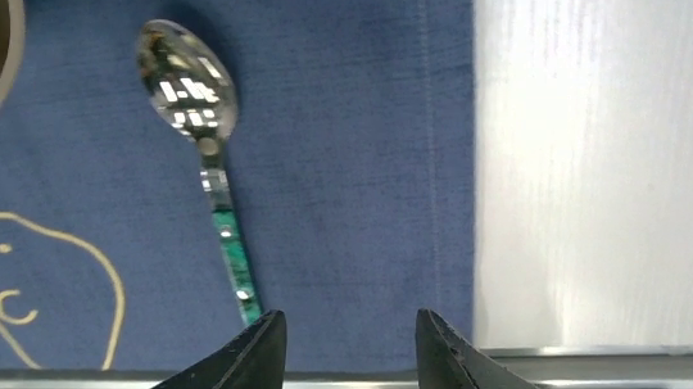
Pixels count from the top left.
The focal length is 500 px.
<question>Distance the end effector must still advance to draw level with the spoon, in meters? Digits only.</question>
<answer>0.115</answer>
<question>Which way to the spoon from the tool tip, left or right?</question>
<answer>left</answer>
